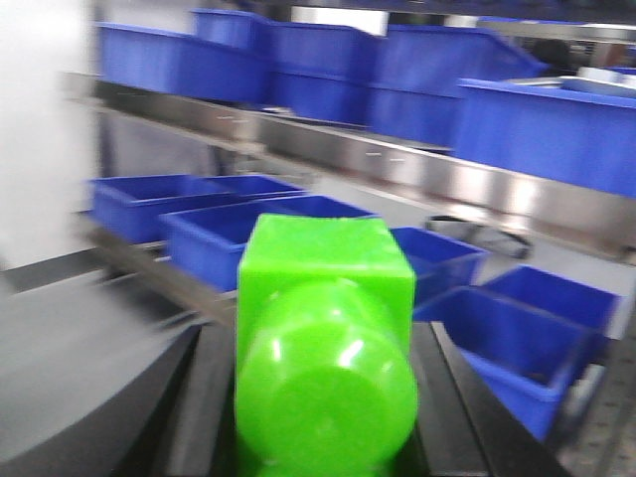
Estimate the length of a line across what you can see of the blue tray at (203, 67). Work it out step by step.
Real span ≈ 58.2 cm
Opposite edges: (100, 51), (268, 78)
Span in pixels = √((268 − 100)² + (78 − 51)²) = 170 px
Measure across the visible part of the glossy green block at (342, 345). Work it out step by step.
Real span ≈ 3.1 cm
Opposite edges: (238, 345), (408, 345)
Span in pixels = 408 − 238 = 170 px
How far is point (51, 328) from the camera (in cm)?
188.9
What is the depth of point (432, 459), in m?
0.074
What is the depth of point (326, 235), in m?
0.109
